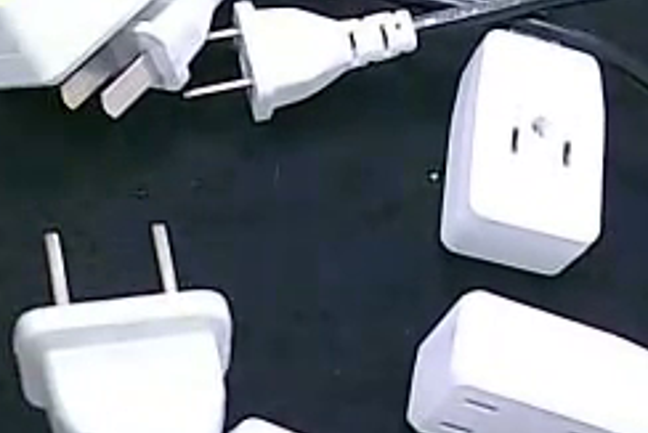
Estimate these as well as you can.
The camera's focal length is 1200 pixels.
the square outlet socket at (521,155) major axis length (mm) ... 51
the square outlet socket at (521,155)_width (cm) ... 3.2
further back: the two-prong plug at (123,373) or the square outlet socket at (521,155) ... square outlet socket
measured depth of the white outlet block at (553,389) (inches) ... 8.8
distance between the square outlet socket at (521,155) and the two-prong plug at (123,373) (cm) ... 14.7
